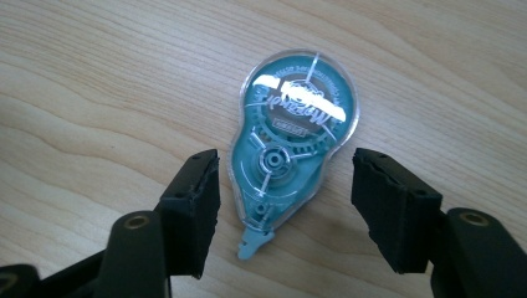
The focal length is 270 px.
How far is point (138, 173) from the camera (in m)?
0.124
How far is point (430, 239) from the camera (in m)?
0.069
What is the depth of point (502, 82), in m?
0.132
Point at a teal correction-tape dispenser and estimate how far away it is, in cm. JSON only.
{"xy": [298, 103], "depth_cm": 11.5}
